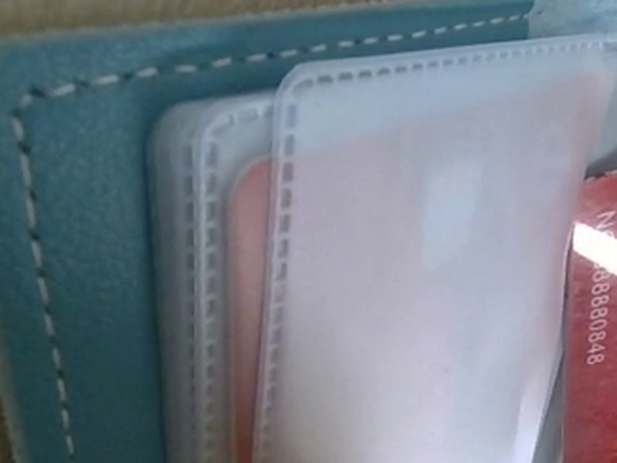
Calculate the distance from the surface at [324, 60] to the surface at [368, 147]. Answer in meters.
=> 0.009 meters
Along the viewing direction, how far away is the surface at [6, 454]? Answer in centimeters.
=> 6.2 centimeters
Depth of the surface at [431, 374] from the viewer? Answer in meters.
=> 0.088 meters
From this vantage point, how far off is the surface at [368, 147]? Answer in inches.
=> 2.7 inches
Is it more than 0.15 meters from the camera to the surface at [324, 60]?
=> nope
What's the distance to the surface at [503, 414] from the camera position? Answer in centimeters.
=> 10.4 centimeters
